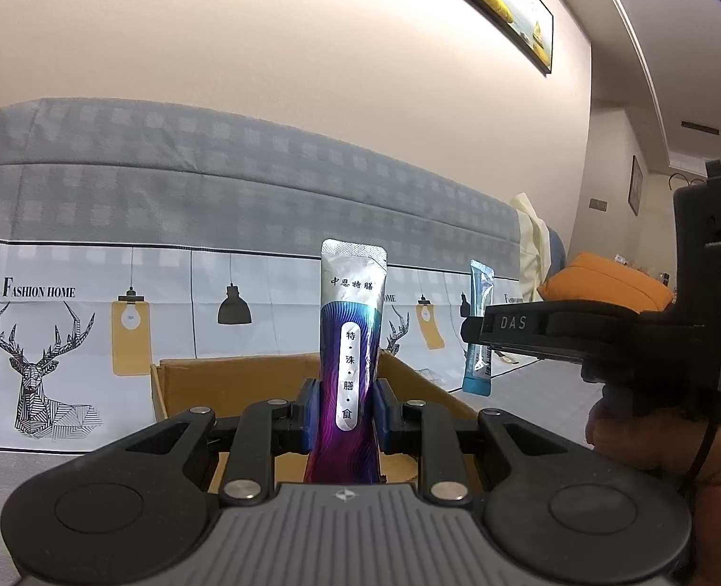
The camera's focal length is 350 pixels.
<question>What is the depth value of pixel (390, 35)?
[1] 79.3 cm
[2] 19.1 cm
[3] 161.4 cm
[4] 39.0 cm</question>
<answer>[1]</answer>
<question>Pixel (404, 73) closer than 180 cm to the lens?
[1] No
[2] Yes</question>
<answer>[2]</answer>
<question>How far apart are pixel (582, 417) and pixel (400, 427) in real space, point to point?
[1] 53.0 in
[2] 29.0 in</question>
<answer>[2]</answer>
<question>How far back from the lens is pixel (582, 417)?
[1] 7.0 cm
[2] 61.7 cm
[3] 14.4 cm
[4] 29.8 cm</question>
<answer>[2]</answer>
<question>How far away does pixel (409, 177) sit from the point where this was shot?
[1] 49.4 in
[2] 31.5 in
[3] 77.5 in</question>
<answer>[2]</answer>
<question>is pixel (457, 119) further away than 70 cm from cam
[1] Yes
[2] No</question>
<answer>[1]</answer>
